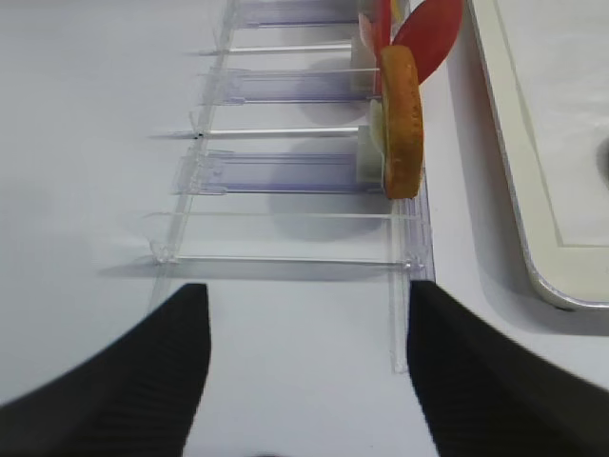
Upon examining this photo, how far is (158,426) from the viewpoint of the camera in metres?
0.084

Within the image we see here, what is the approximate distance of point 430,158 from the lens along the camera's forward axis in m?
0.360

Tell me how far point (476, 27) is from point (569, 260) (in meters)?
0.225

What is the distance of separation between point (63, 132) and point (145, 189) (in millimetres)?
109

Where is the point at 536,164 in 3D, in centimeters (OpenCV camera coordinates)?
(17.0, -3.1, 34.6)

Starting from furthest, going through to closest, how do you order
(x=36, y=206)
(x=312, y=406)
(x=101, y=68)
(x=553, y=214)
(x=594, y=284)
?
1. (x=101, y=68)
2. (x=36, y=206)
3. (x=553, y=214)
4. (x=594, y=284)
5. (x=312, y=406)

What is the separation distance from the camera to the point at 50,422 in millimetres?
61

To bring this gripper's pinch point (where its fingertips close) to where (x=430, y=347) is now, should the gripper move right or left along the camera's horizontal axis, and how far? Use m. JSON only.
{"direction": "right", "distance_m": 0.026}

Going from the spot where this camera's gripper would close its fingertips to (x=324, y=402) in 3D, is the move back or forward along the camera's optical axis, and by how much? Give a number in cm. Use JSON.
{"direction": "forward", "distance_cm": 14.6}

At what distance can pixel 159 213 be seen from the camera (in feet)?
1.142

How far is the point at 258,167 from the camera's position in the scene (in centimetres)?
36.9

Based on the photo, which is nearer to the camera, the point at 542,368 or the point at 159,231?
the point at 542,368

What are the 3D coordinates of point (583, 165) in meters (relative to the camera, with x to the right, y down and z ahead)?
(0.202, -0.030, 0.342)

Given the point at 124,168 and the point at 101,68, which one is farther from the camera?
the point at 101,68

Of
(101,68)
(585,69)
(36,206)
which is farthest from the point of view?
(101,68)

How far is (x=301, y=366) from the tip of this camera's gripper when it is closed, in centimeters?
17.2

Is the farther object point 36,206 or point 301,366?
point 36,206

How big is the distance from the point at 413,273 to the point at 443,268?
2.0 cm

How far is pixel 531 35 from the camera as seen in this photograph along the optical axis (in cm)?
42.7

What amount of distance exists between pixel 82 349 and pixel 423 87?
0.330m

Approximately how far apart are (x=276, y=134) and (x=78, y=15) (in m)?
0.292

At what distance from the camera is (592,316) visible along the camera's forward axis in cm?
28.2

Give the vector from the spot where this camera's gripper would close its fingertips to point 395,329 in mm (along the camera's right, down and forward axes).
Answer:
(54, 47, 165)

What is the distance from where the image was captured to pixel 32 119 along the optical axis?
42.1 centimetres

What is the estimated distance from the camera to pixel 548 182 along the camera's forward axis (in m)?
0.336

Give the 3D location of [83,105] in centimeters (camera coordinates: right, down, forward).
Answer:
(-20.2, -9.2, 42.6)

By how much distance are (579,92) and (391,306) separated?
0.245 meters
